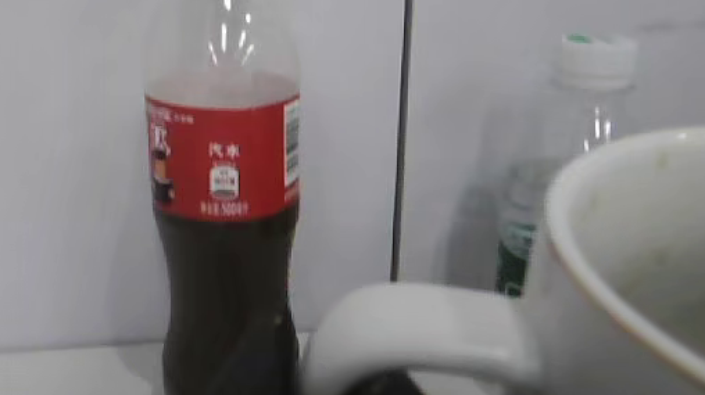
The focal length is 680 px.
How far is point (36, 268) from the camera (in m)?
0.35
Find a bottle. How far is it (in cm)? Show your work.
Position in the image: (219, 60)
Edge pixels: (149, 144), (297, 144)
Apparent size = 297 − 149 = 148 px
True size ≈ 5.7 cm
Distance = focal length × true size / apparent size = 680 × 5.7 / 148 = 26.2 cm
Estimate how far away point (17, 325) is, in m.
0.36
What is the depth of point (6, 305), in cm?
35.8
